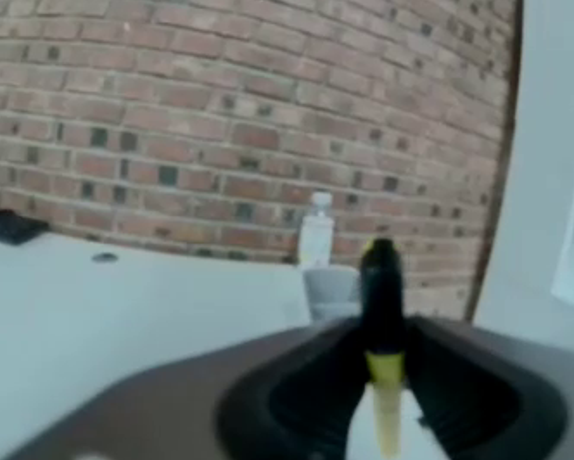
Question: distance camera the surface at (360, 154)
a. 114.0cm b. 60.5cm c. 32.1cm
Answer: b

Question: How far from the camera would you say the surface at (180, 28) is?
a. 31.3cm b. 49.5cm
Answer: b

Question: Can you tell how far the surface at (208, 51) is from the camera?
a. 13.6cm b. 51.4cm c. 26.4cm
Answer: b

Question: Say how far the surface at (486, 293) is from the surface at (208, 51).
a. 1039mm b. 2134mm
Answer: a

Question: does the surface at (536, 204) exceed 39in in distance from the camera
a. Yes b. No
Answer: b

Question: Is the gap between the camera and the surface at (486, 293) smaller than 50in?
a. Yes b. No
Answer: a

